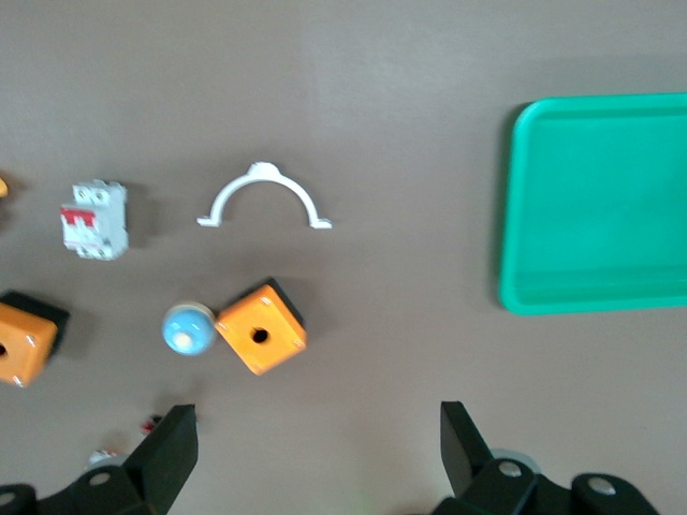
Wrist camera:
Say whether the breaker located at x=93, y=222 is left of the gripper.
yes
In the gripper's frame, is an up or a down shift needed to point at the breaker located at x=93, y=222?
up
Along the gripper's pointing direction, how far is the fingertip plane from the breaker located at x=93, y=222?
27.6 cm
